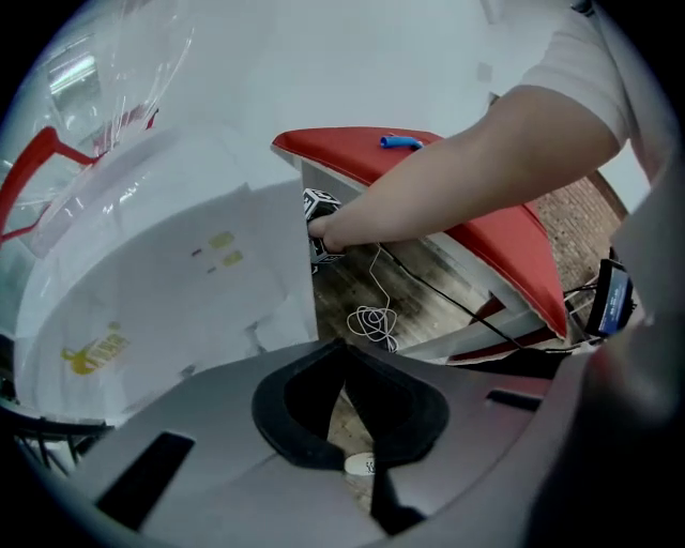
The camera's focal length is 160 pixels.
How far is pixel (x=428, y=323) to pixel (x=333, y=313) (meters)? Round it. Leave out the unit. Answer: 0.57
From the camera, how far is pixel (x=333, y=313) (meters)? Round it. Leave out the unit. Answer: 0.89
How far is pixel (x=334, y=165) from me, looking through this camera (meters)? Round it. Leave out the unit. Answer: 0.35
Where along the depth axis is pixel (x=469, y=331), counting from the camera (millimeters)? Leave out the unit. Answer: 310
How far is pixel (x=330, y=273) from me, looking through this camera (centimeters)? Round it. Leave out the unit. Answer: 103
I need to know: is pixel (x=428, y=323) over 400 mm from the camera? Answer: Yes.
